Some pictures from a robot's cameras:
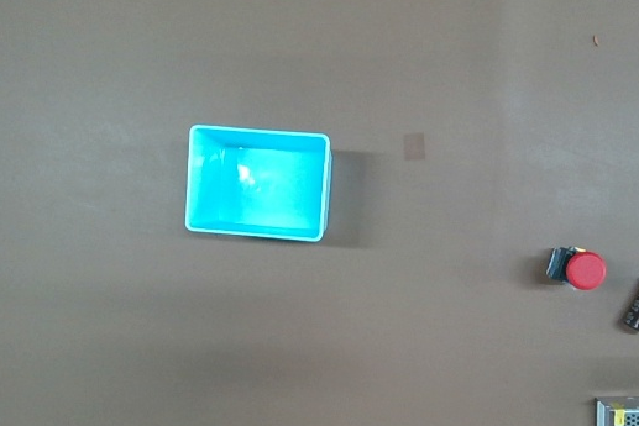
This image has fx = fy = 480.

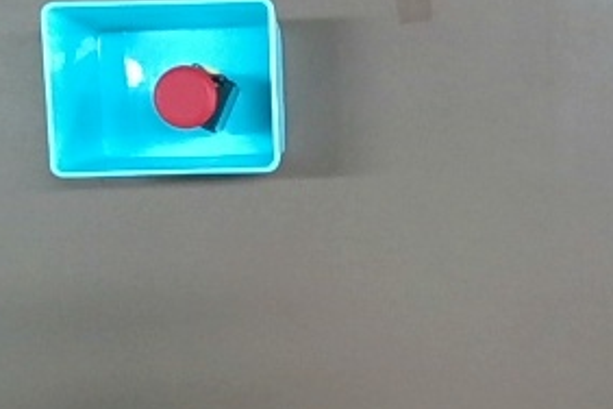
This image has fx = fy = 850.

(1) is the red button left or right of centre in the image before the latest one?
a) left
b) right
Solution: b
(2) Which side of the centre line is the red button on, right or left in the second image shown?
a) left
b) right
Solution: a
